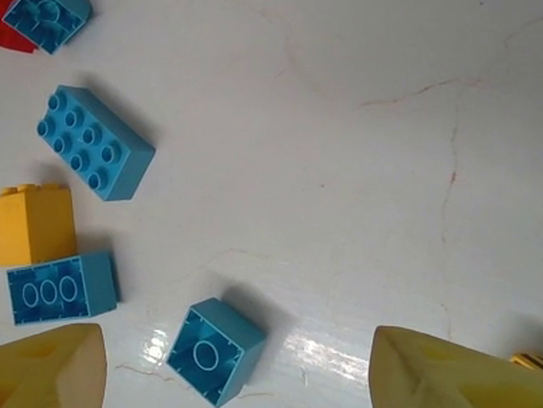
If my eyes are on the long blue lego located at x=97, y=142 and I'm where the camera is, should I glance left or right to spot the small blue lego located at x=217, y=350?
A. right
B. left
A
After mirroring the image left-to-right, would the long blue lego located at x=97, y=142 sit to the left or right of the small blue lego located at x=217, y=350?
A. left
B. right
B
